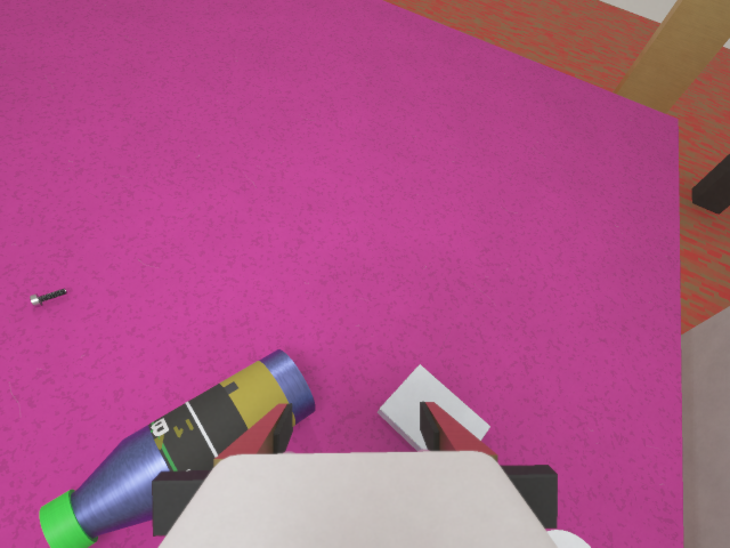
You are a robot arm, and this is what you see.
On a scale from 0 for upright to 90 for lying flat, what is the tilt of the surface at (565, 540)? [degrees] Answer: 90°
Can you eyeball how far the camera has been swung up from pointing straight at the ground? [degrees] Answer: 37°
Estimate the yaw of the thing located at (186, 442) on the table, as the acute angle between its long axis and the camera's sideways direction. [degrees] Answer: 38°
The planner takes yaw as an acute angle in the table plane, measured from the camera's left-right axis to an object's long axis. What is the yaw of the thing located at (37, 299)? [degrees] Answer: 33°
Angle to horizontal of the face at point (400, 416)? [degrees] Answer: 0°
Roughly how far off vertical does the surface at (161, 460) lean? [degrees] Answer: 78°
